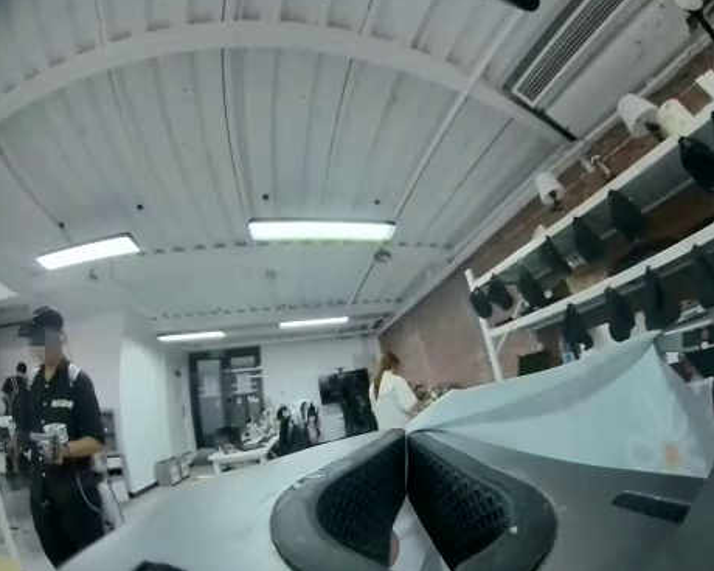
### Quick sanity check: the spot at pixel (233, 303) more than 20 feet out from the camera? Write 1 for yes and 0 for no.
0

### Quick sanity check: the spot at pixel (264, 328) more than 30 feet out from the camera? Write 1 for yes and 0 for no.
0

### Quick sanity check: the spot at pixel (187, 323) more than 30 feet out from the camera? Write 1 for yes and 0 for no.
0

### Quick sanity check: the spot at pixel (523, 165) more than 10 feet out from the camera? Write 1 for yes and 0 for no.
0

